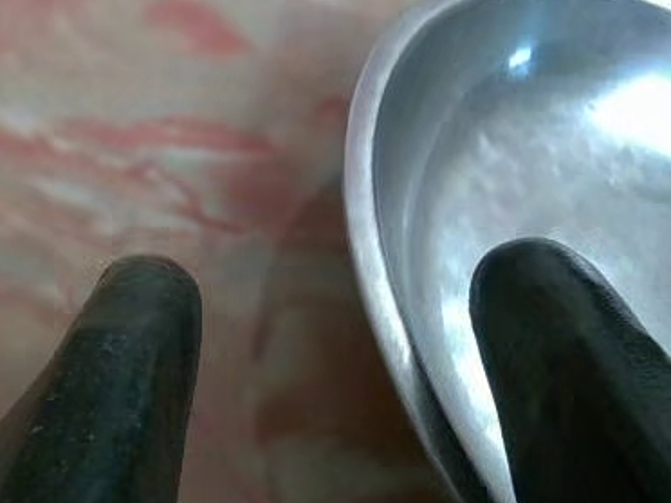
[request] What depth does the camera see the plate located at (646, 166) at (cm)? Roughly is fine. Digits only.
[reply] 21
[request] What is the distance between the camera and the surface at (493, 83) (cm)? Roughly is fine. Digits only.
[reply] 18
[request] Is the surface at (55, 164) at a shallower depth than the surface at (273, 96)? Yes or no?
[reply] Yes.
[request] Give an estimate of the distance between the plate located at (646, 166) and the surface at (578, 98). Measure in cm. Roughly is fine. Digits only.
[reply] 3
[request] Is the surface at (412, 98) further away from the camera than the surface at (612, 323)? Yes or no?
[reply] Yes.
[request] Work out how far the surface at (615, 159) is from the camera's viewpoint. Measure in cm. Roughly is fine. Digits only.
[reply] 20
[request] If I'm looking through this camera, how far away is the surface at (578, 98) (cm)? Roughly is fine. Digits only.
[reply] 20
[request] Quick check: how far is the surface at (493, 83) from the surface at (615, 159) (cm)? Roughly is fine. Digits only.
[reply] 5
